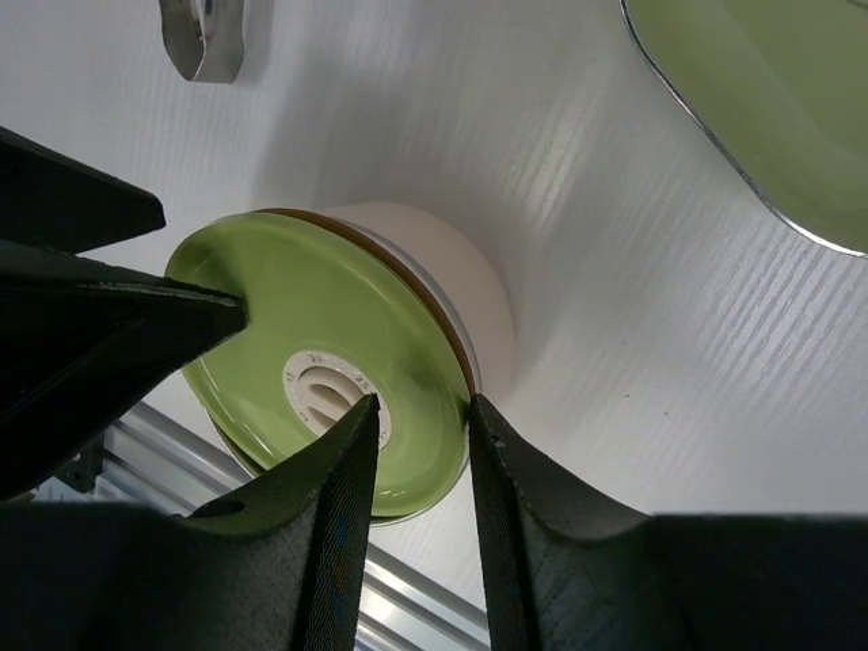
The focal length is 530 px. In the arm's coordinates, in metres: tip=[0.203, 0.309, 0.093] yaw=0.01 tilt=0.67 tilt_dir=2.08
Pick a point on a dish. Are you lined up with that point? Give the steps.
Dish: at (760, 109)
Spot straight below the gripper: (422, 400)
Gap right in the picture ≈ 0.083 m
Gap up in the picture ≈ 0.081 m
Picture right, in the arm's axes = (cos(yaw), sin(yaw)) = (cos(0.01), sin(0.01)) = (1.000, 0.010)
Picture up, in the arm's axes = (-sin(yaw), cos(yaw)) = (-0.010, 1.000)
Move = gap right · picture right + gap up · picture up = 0.083 · (1.000, 0.010) + 0.081 · (-0.010, 1.000) = (0.082, 0.082) m
New position = tip + move = (0.203, 0.309) + (0.082, 0.082) = (0.285, 0.391) m
Distance to move = √(0.082² + 0.082²) = 0.116 m
Lined up (within 0.02 m)? 0.116 ≥ 0.02, so no
